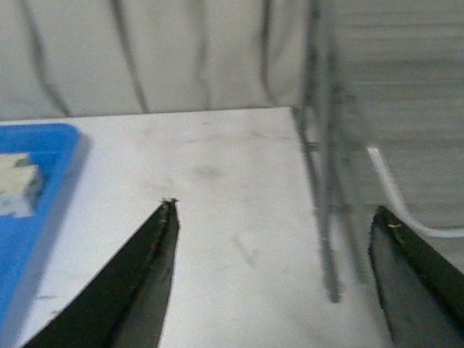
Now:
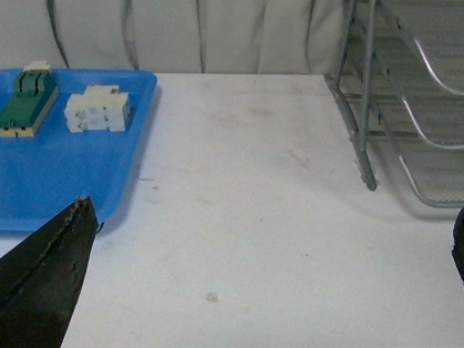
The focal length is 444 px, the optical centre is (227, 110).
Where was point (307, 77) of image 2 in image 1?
[270, 111]
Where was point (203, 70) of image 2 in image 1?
[145, 110]
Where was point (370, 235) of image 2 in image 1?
out of view
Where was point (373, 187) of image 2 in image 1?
[337, 298]
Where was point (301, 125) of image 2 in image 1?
[255, 192]
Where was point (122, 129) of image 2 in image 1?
[27, 213]
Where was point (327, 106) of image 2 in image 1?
[290, 158]
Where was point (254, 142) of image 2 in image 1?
[191, 224]
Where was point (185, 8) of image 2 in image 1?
[107, 46]
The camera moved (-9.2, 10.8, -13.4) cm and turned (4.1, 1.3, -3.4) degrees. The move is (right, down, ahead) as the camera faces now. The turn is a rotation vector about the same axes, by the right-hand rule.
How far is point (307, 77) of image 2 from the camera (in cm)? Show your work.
Same point in image 1: (270, 111)
Lens distortion: small
With the camera's turn undone = (270, 111) rotated by (-4.1, -1.3, 3.4) degrees = (259, 145)
Disparity in y = 145 − 77 = 68 px
Pixels from centre = 145 − 110 = 35 px
Depth = (focal length × move down − pixels from centre × move ahead) ÷ disparity = (444 × 10.8 − 35 × (-13.4)) ÷ 68 = (4795.2 − (-469)) ÷ 68 = 5264.2 ÷ 68 = 77.4 cm
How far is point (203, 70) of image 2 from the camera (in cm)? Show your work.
Same point in image 1: (145, 110)
Lens distortion: small
With the camera's turn undone = (145, 110) rotated by (-4.1, -1.3, 3.4) degrees = (134, 137)
Disparity in x = 134 − 203 = -69 px
Pixels from centre = 134 − 227 = -93 px
Depth = (focal length × move right − pixels from centre × move ahead) ÷ disparity = (444 × (-9.2) − (-93) × (-13.4)) ÷ (-69) = (-4084.8 − 1246.2) ÷ (-69) = -5331 ÷ (-69) = 77.3 cm
